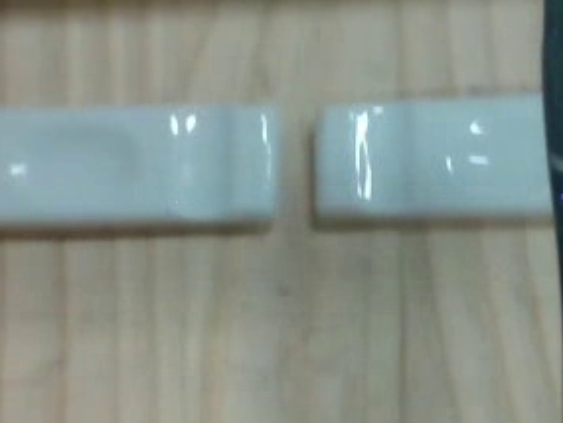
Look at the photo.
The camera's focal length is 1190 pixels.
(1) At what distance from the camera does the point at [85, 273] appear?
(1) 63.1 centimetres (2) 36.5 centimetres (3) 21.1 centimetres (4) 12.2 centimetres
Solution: 2
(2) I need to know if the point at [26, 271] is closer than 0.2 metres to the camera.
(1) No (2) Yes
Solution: 1
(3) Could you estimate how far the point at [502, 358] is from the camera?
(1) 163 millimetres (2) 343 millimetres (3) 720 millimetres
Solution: 2
